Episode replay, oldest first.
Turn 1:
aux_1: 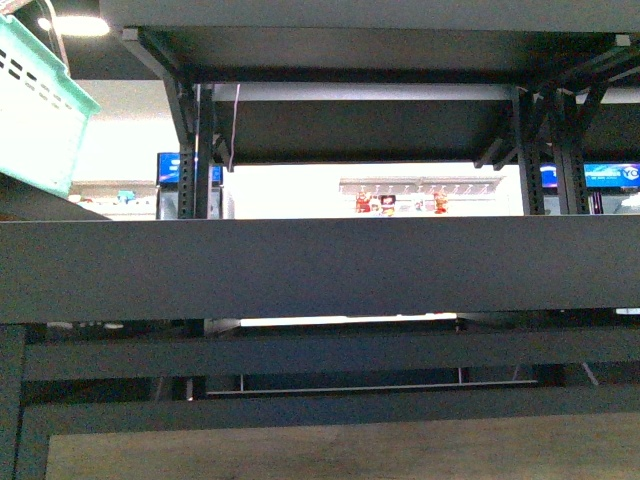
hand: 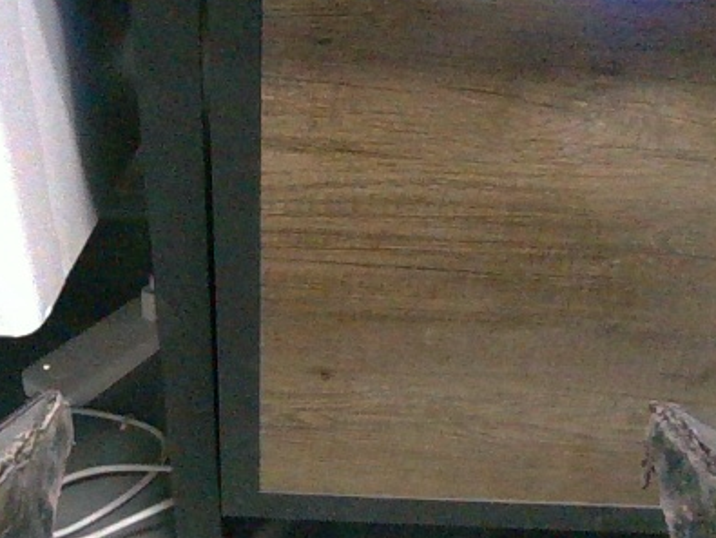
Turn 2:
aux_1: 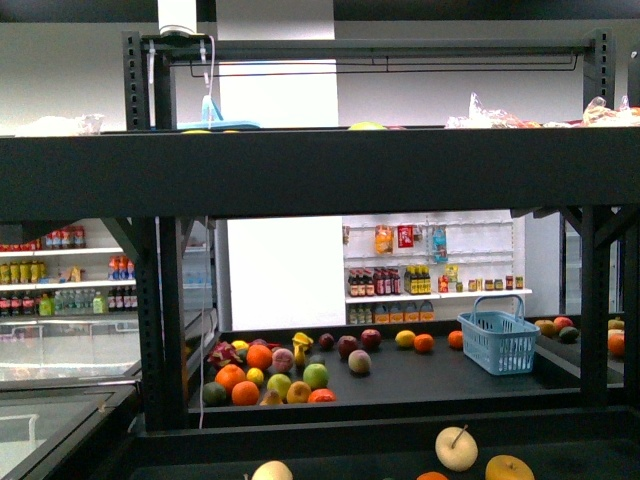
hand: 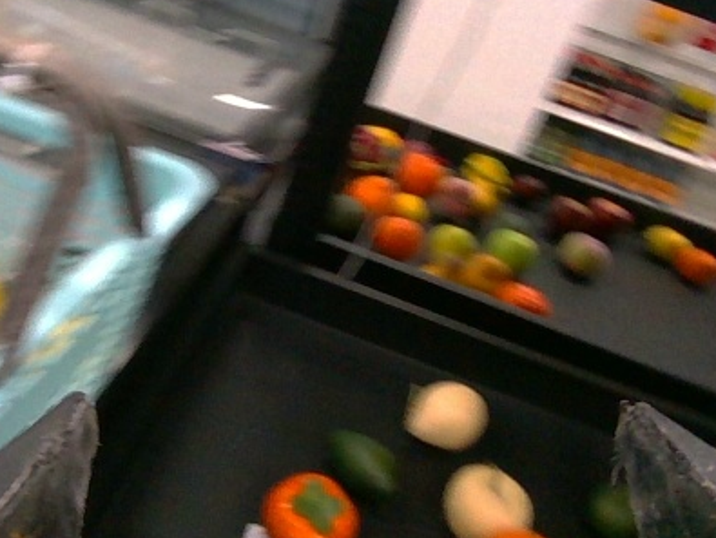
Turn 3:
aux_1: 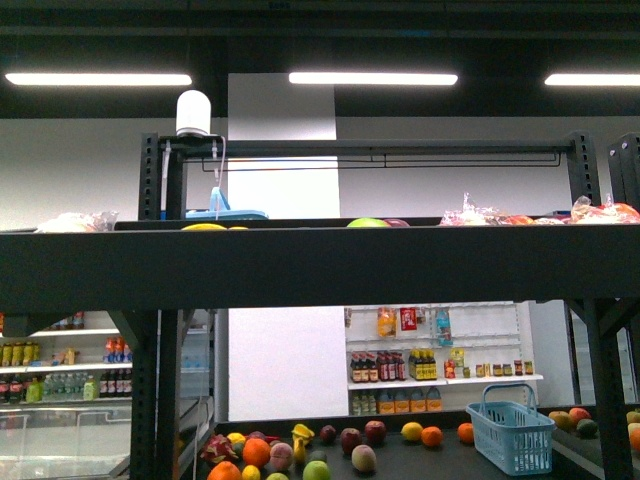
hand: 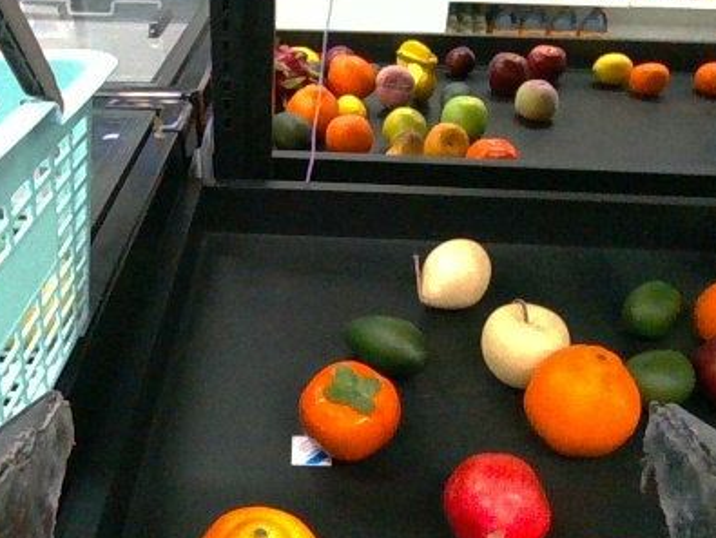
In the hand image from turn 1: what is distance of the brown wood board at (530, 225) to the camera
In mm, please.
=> That's 447 millimetres.
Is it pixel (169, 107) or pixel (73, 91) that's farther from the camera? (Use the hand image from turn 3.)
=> That would be pixel (169, 107).
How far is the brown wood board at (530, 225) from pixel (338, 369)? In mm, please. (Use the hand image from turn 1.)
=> It comes to 166 millimetres.
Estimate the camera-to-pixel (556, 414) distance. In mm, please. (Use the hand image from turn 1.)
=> Roughly 539 millimetres.
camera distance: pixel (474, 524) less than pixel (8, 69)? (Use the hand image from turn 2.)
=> No
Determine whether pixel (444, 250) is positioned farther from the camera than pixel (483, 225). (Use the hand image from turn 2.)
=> No
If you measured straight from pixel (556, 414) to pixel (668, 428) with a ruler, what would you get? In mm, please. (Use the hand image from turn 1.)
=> It's about 458 millimetres.
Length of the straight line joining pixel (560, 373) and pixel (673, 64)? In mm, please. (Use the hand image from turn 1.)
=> 219 millimetres
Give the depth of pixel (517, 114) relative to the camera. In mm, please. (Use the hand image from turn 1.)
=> About 407 millimetres from the camera.
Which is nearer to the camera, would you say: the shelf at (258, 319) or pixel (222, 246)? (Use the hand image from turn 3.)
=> the shelf at (258, 319)
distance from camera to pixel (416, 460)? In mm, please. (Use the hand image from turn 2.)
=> Roughly 864 millimetres from the viewpoint.
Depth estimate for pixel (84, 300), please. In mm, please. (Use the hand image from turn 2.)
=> 347 millimetres from the camera.
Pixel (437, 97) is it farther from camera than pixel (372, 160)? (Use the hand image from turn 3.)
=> Yes
